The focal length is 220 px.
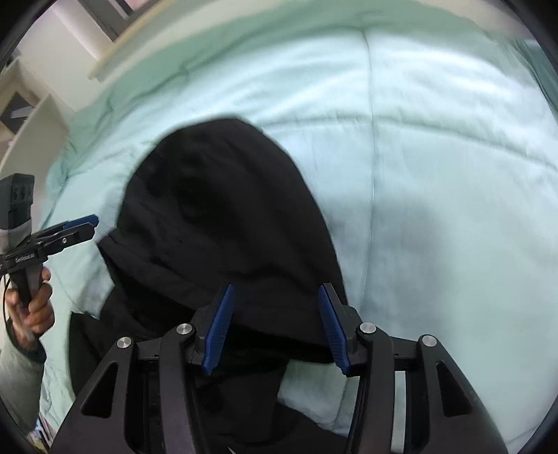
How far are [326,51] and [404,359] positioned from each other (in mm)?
332

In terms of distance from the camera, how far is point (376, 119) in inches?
6.51

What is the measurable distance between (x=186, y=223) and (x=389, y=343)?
162 millimetres

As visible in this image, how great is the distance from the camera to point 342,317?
0.082 m

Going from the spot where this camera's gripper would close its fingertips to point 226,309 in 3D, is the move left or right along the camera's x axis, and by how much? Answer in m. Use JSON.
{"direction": "left", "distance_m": 0.025}

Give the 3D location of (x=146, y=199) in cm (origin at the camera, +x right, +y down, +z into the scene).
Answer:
(-13.0, -3.1, 18.4)

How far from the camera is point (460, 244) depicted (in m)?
0.111

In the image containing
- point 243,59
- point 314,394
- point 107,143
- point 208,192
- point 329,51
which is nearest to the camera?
point 314,394

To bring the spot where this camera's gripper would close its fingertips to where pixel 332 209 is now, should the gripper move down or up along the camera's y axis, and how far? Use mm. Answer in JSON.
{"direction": "up", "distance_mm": 53}

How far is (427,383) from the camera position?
4.4cm

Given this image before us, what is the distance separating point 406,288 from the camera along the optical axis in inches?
4.63

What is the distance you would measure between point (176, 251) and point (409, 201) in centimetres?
17.6

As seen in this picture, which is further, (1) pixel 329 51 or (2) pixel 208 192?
(1) pixel 329 51

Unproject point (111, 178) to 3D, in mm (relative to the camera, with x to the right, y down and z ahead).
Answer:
(-303, -97, 300)

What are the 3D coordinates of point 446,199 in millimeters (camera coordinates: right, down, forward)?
(125, -24, 124)

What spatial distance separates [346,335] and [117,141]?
0.529 metres

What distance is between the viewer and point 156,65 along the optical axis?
14.05 inches

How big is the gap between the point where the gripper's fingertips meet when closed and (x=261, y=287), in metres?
0.014

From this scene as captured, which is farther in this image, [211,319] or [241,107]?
[241,107]

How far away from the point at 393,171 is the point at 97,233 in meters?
0.403

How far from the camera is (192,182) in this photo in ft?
0.541

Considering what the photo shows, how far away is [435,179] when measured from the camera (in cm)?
13.1

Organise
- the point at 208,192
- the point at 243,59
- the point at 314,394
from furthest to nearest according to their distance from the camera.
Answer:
the point at 243,59 → the point at 208,192 → the point at 314,394

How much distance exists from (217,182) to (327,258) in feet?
0.313

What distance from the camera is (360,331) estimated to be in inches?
2.83

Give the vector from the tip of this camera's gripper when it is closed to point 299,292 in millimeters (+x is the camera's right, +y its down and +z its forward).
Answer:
(12, 1, 2)

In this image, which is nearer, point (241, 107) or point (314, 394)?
point (314, 394)
